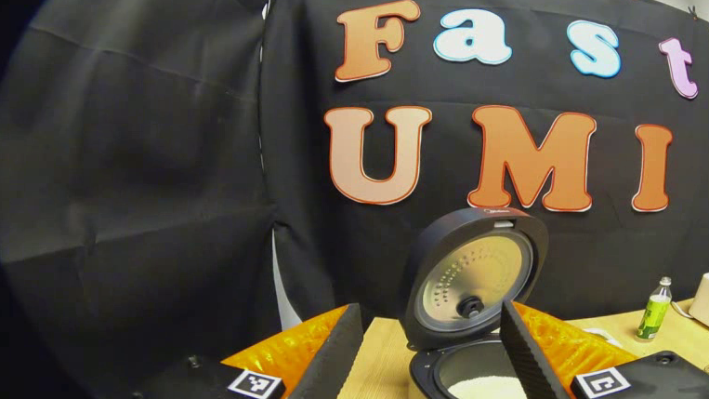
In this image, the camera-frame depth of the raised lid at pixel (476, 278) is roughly 0.37 meters.
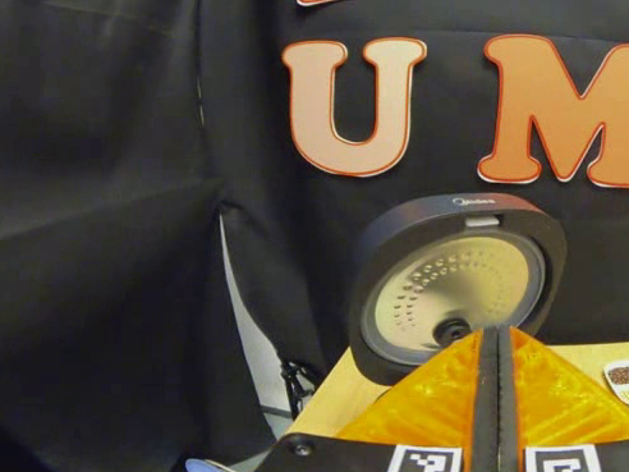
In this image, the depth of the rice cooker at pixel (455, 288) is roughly 0.38 meters.
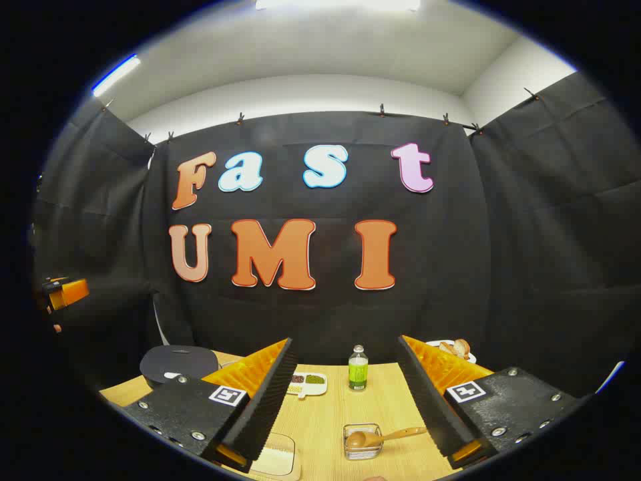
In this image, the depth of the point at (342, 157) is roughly 0.85 meters.
